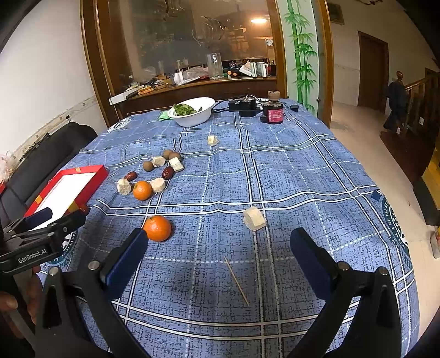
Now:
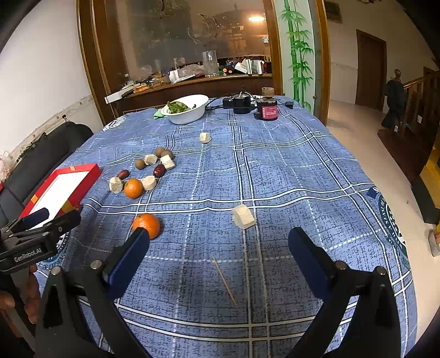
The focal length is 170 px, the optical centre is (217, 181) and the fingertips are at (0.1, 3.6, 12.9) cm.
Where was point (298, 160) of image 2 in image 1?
[304, 163]
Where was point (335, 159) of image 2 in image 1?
[340, 162]
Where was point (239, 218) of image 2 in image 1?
[250, 220]
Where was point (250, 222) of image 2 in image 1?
[260, 224]
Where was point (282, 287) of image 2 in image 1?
[292, 286]
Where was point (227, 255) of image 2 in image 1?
[238, 256]
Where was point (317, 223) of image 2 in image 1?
[324, 224]
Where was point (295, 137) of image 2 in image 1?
[301, 140]
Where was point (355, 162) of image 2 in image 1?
[359, 165]
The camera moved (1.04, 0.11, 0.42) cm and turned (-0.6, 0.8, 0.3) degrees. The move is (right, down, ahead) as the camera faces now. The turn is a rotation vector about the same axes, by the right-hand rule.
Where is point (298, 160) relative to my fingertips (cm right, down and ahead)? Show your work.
Match in image 1: (304, 163)
Lens distortion: too large to triangulate
Estimated depth ≈ 25.9 cm
Right of the camera ≈ 13.4 cm
Down from the camera ≈ -3.6 cm
From the fingertips = (right, down, depth) - fingertips = (13.4, -3.6, 25.9) - (0.1, 3.6, 12.9) = (13.3, -7.2, 13.0) cm
Between the fingers? no
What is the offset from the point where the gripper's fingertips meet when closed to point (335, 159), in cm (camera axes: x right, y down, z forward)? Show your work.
Match in image 1: (340, 162)
Lens distortion: too large to triangulate
Estimated depth ≈ 23.0 cm
Right of the camera ≈ 19.4 cm
Down from the camera ≈ -3.7 cm
From the fingertips = (right, down, depth) - fingertips = (19.4, -3.7, 23.0) - (0.1, 3.6, 12.9) = (19.3, -7.3, 10.1) cm
Between the fingers? no
